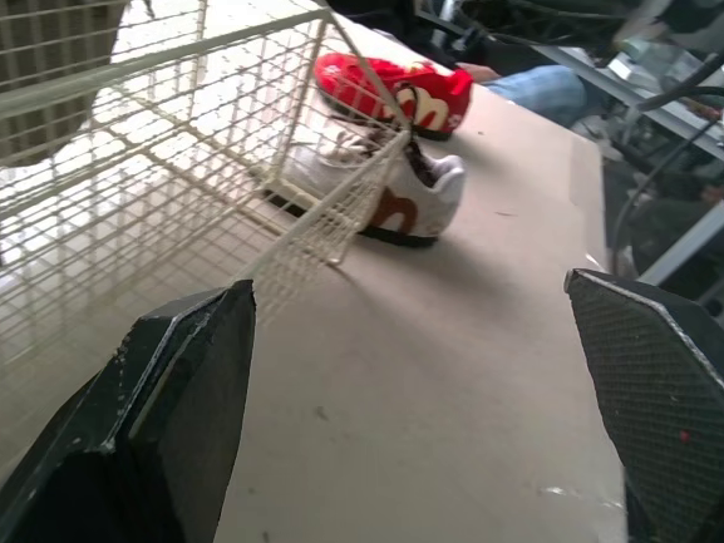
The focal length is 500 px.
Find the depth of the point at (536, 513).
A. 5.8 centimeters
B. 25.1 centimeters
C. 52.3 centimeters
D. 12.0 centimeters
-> B
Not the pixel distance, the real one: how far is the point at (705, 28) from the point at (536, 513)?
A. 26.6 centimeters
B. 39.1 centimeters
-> A
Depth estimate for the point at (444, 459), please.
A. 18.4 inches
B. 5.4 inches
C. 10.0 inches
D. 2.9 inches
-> C
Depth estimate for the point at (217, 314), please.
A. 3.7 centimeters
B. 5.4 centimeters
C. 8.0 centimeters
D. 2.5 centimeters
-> C
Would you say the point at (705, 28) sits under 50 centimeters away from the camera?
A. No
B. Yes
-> B
